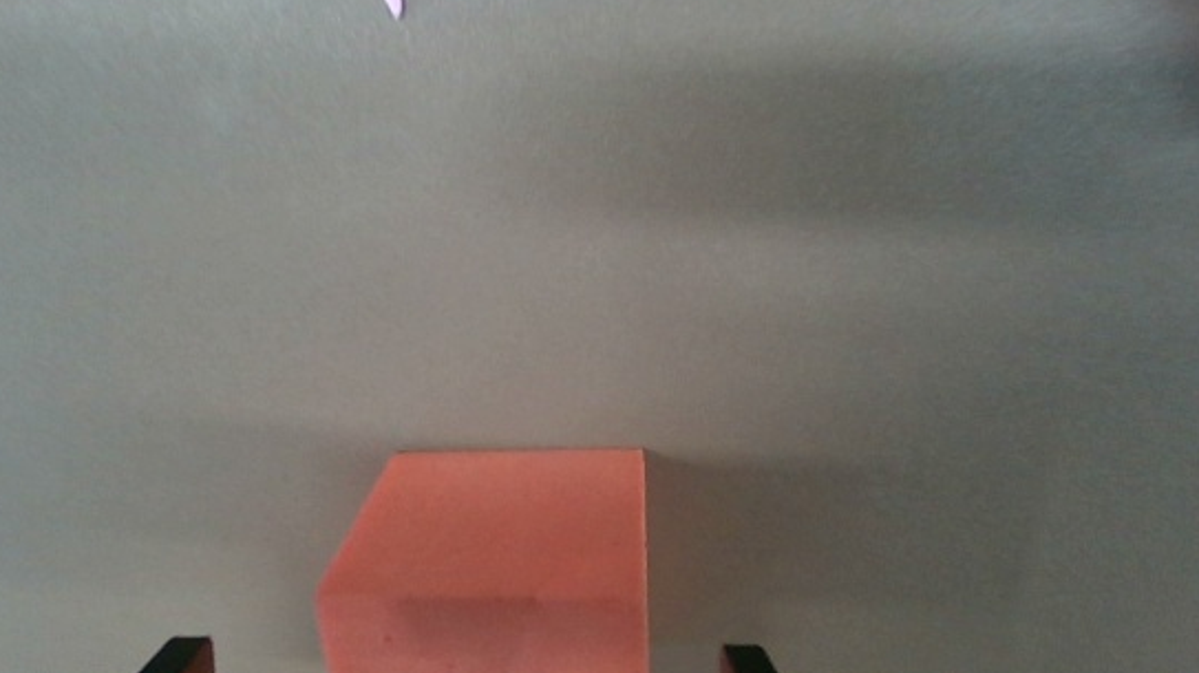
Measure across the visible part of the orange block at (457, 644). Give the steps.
Actual size: about 5.8 cm
Edges: (326, 647), (648, 642)
Size in the image = sqrt((648 - 326)^2 + (647 - 642)^2) = 322 px
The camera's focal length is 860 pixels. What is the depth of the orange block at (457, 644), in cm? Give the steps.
Distance = focal length * actual size / size in the image = 860 * 5.8 / 322 = 15.5 cm
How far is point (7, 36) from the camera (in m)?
0.18
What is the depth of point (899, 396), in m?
0.19
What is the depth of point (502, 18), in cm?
17.1
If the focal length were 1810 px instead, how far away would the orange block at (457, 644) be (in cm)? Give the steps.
Distance = focal length * actual size / size in the image = 1810 * 5.8 / 322 = 32.6 cm
